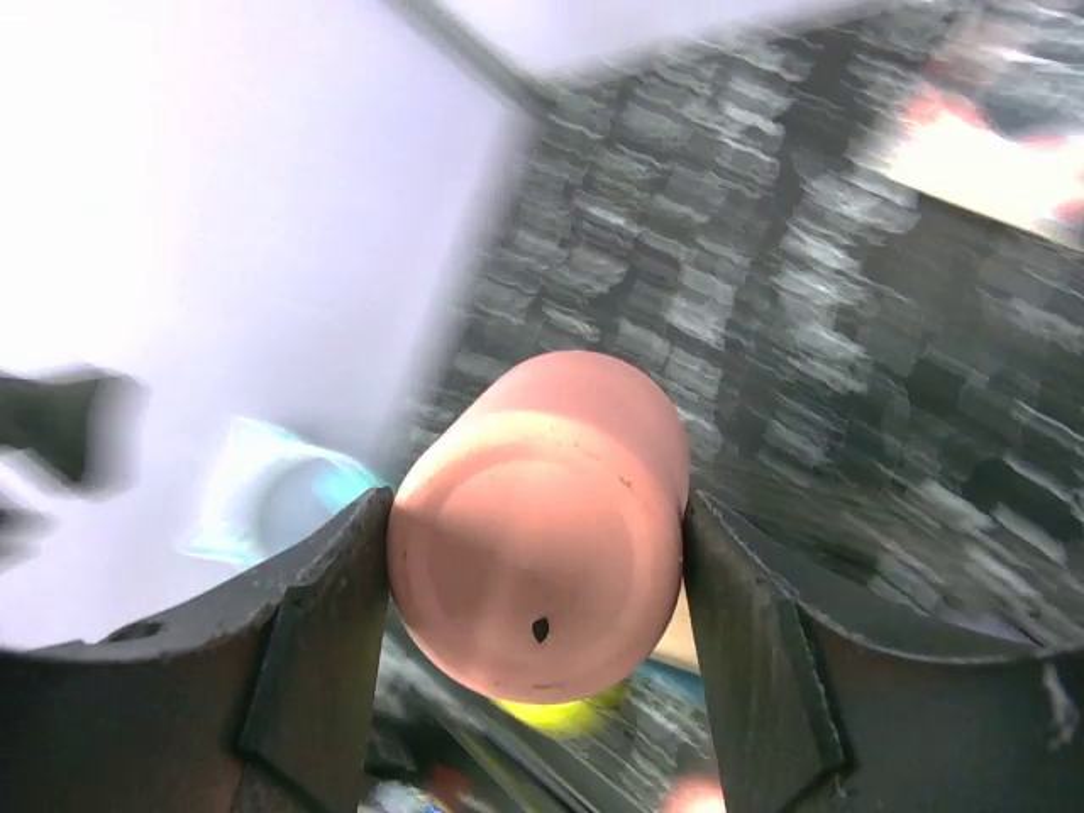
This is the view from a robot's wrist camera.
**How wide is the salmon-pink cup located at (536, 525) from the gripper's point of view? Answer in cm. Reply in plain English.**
From the image, the width of the salmon-pink cup located at (536, 525) is estimated at 5.7 cm.

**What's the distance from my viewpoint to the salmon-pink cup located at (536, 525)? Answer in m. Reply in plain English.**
From where the picture was taken, the salmon-pink cup located at (536, 525) is about 0.129 m away.

